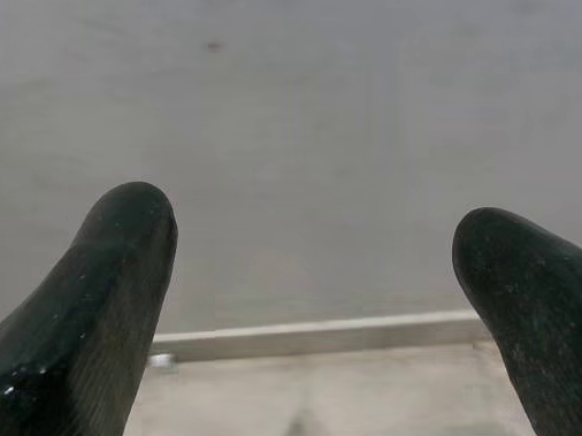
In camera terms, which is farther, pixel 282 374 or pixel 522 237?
pixel 282 374

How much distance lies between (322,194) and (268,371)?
0.385m

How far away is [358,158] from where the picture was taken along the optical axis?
700 mm

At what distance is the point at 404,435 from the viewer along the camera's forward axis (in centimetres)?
80.2

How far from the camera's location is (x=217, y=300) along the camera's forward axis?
2.650 ft

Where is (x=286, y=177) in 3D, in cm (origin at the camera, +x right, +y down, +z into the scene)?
(-0.6, -6.1, 70.9)

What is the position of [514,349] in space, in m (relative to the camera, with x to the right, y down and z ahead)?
(0.039, 0.023, 0.080)

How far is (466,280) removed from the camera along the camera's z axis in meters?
0.098

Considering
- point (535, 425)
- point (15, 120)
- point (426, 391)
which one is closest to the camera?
point (535, 425)

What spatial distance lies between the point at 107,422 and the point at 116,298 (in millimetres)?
19

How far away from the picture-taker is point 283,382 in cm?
87.9

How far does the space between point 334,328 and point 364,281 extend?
0.418ft

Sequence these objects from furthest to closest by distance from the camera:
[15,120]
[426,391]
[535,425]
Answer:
[426,391], [15,120], [535,425]

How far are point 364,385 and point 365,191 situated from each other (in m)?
0.382

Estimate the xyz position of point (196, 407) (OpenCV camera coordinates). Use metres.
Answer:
(-0.171, 0.342, 0.846)

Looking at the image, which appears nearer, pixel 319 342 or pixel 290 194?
pixel 290 194

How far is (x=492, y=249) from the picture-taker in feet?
0.283

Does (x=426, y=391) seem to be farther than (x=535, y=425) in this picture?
Yes

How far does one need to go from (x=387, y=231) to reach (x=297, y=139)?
0.687 ft

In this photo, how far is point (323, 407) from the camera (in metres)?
0.838

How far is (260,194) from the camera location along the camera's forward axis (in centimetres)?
71.7

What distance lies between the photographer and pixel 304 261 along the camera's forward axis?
30.22 inches

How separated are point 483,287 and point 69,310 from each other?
73 mm
